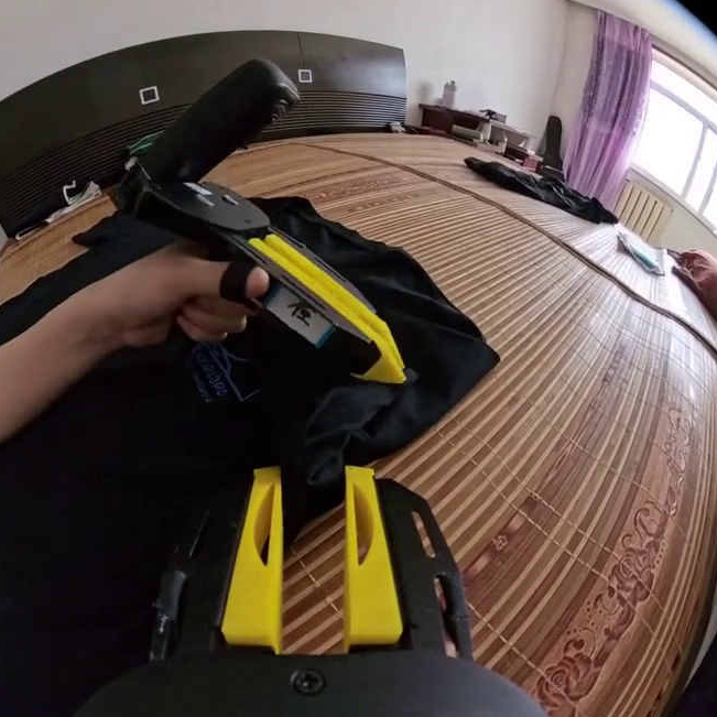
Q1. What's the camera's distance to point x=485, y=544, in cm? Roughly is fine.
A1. 21 centimeters.

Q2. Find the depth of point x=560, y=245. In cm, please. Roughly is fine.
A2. Close to 70 centimeters.

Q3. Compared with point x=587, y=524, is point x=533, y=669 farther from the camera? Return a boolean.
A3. False

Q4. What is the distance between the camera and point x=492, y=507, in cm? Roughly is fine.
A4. It's about 24 centimeters away.

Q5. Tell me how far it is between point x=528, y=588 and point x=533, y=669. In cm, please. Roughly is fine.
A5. roughly 7 centimeters

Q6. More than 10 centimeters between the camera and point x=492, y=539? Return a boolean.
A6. True

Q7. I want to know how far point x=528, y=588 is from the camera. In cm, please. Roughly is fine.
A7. Point x=528, y=588 sits about 18 centimeters away.

